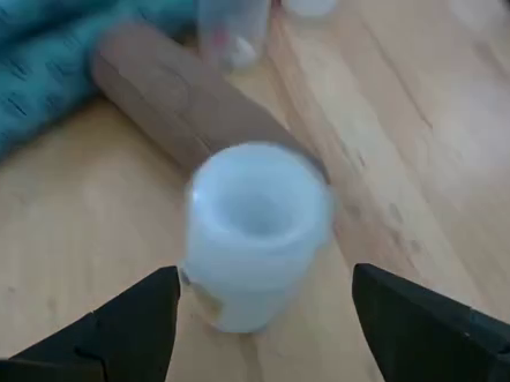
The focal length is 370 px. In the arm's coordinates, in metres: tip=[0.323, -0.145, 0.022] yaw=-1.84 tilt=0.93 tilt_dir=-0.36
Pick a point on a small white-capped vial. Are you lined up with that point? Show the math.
Small white-capped vial: pixel (254, 231)
Where the gripper would land, going straight down: (267, 276)
Gap right in the image ≈ -0.008 m
Gap up in the image ≈ -0.001 m
Image right, in the arm's axes = (cos(yaw), sin(yaw)) = (cos(-1.84), sin(-1.84)) = (-0.266, -0.964)
Image up, in the arm's axes = (-sin(yaw), cos(yaw)) = (0.964, -0.266)
Move = gap right · image right + gap up · image up = -0.008 · (-0.266, -0.964) + (-0.001) · (0.964, -0.266) = (0.001, 0.008) m
Goal = tip + move = (0.323, -0.145) + (0.001, 0.008) = (0.324, -0.137) m
Length of the move = √(0.001² + 0.008²) = 0.008 m
Lined up (within 0.02 m)? 0.008 < 0.02, so yes
